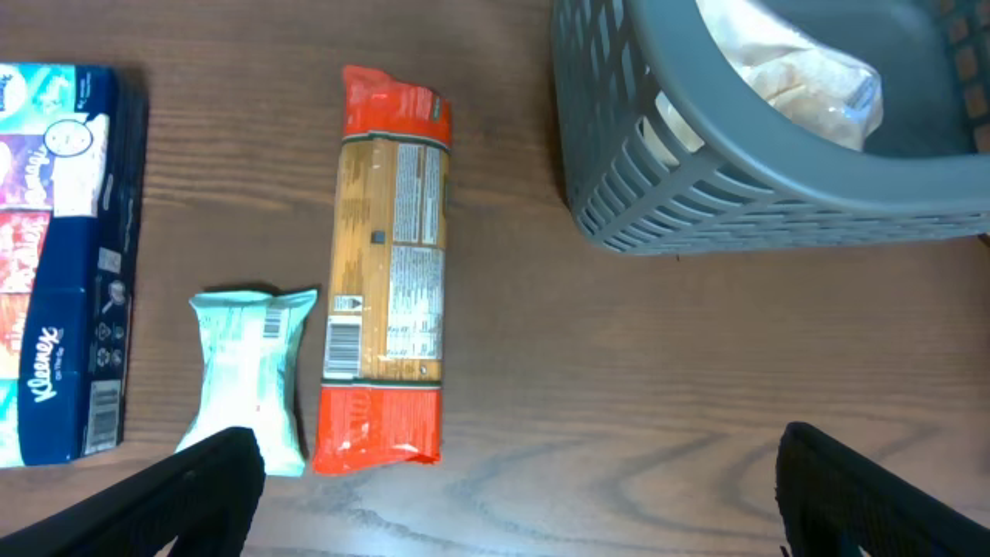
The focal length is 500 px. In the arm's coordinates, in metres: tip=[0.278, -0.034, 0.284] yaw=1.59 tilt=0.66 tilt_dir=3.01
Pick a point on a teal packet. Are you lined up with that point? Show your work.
Teal packet: at (249, 319)
Where the gripper would land, going straight down: (449, 398)
Error right in the image: about -0.138 m
Error up in the image: about 0.052 m
Image right, in the arm's axes = (cos(yaw), sin(yaw)) = (cos(1.59), sin(1.59)) = (-0.019, 1.000)
Image up, in the arm's axes = (-sin(yaw), cos(yaw)) = (-1.000, -0.019)
Move = error right * image right + error up * image up = -0.138 * (-0.019, 1.000) + 0.052 * (-1.000, -0.019) = (-0.049, -0.139) m
Target = tip + move = (0.278, -0.034) + (-0.049, -0.139) = (0.229, -0.173) m
Distance to move = sqrt((-0.049)^2 + (-0.139)^2) = 0.147 m
Lined up (within 0.02 m)? 0.147 >= 0.02, so no
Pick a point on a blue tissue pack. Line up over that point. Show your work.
Blue tissue pack: at (73, 109)
Where the gripper would land, going straight down: (449, 398)
Error right in the image: about -0.258 m
Error up in the image: about 0.188 m
Image right, in the arm's axes = (cos(yaw), sin(yaw)) = (cos(1.59), sin(1.59)) = (-0.019, 1.000)
Image up, in the arm's axes = (-sin(yaw), cos(yaw)) = (-1.000, -0.019)
Move = error right * image right + error up * image up = -0.258 * (-0.019, 1.000) + 0.188 * (-1.000, -0.019) = (-0.183, -0.262) m
Target = tip + move = (0.278, -0.034) + (-0.183, -0.262) = (0.095, -0.296) m
Distance to move = sqrt((-0.183)^2 + (-0.262)^2) = 0.320 m
Lined up before moving (within 0.02 m)? 0.320 >= 0.02, so no
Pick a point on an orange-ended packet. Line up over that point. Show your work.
Orange-ended packet: at (382, 369)
Where the gripper would land, going straight down: (449, 398)
Error right in the image: about -0.047 m
Error up in the image: about 0.020 m
Image right, in the arm's axes = (cos(yaw), sin(yaw)) = (cos(1.59), sin(1.59)) = (-0.019, 1.000)
Image up, in the arm's axes = (-sin(yaw), cos(yaw)) = (-1.000, -0.019)
Move = error right * image right + error up * image up = -0.047 * (-0.019, 1.000) + 0.020 * (-1.000, -0.019) = (-0.019, -0.047) m
Target = tip + move = (0.278, -0.034) + (-0.019, -0.047) = (0.259, -0.081) m
Distance to move = sqrt((-0.019)^2 + (-0.047)^2) = 0.051 m
Lined up before moving (within 0.02 m)? 0.051 >= 0.02, so no
